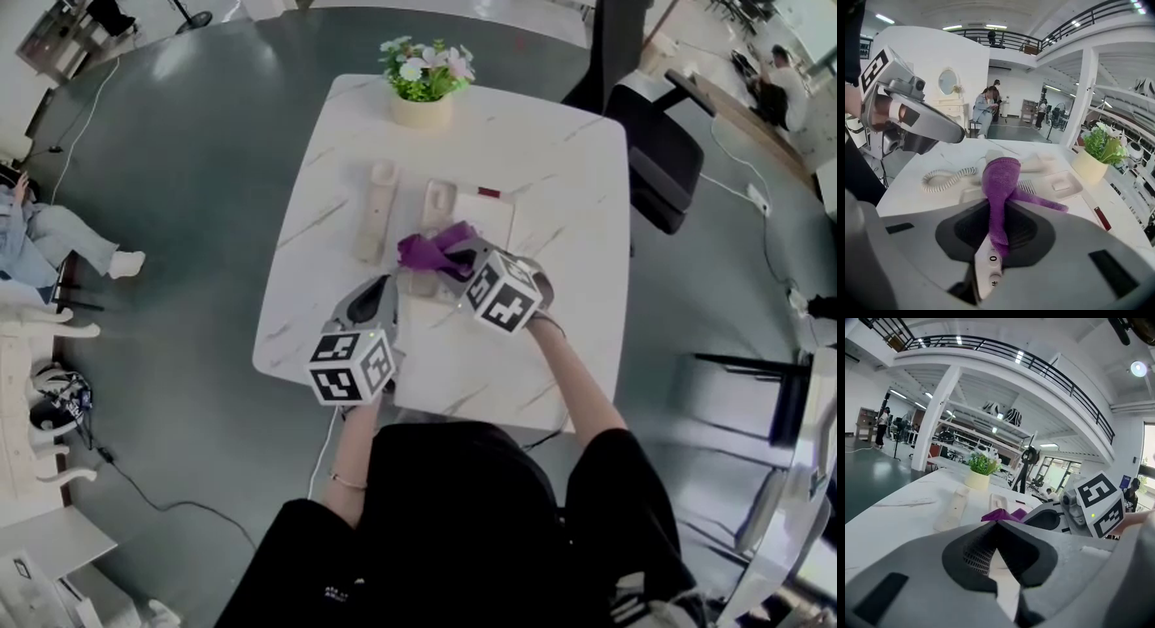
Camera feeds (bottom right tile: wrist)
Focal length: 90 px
Estimate depth: the cloth seen at (1001,514). Round it.
Around 17 cm.
Estimate depth: the surface at (1010,397). Round it.
Around 219 cm.
Estimate depth: the surface at (942,479). Round it.
Around 39 cm.
Estimate depth: the surface at (1070,483). Round it.
Around 328 cm.
